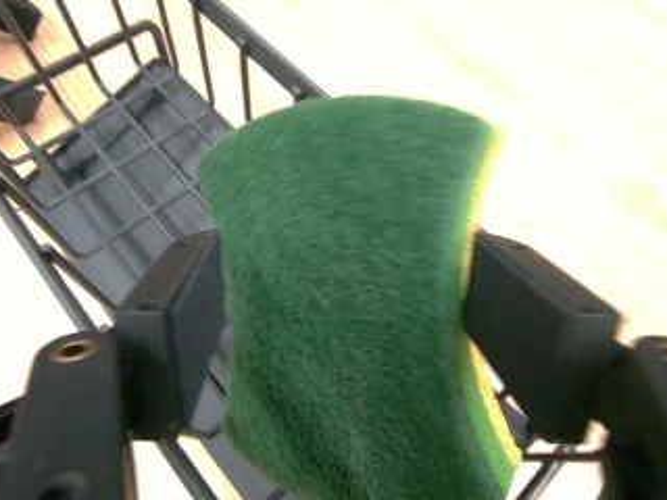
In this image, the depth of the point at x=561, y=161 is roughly 26.5 centimeters.
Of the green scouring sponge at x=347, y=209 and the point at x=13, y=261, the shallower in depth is the green scouring sponge at x=347, y=209.
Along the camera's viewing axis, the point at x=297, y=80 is 14.7 centimeters out.
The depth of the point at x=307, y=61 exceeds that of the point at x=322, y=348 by 18.4 centimeters.
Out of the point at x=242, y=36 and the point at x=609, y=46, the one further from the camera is the point at x=609, y=46.
